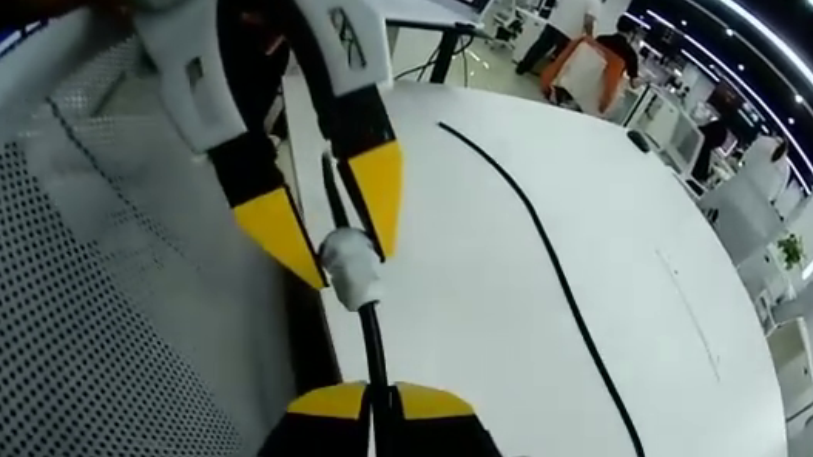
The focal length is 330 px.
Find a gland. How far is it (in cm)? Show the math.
Position in the image: (350, 263)
Endpoints: (336, 231), (370, 303)
Span in pixels = sqrt((370 - 336)^2 + (303 - 231)^2) = 80 px
Actual span: about 3.1 cm
Depth = focal length * actual span / span in pixels = 330 * 3.1 / 80 = 12.8 cm
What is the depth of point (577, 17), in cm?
238.9
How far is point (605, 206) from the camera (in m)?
0.471
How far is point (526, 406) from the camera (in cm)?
23.3
